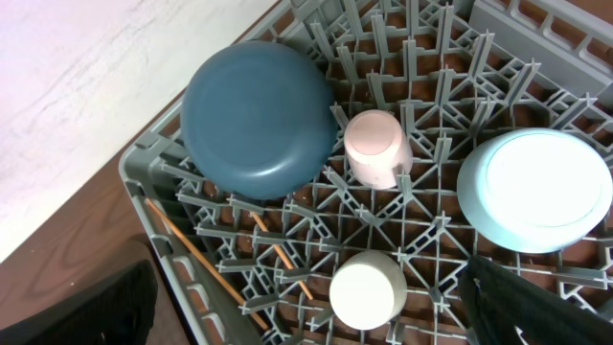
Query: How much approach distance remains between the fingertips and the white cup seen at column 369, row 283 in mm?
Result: about 136 mm
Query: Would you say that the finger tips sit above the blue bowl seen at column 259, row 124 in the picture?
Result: no
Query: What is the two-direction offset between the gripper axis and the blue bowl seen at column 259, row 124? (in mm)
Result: left 52 mm, down 27 mm
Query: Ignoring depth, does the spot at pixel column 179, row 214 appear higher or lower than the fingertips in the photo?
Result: higher
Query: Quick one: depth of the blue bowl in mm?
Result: about 352 mm
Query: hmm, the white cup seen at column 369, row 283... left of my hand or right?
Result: right
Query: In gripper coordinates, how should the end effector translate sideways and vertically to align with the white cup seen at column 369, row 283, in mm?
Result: right 57 mm, down 132 mm
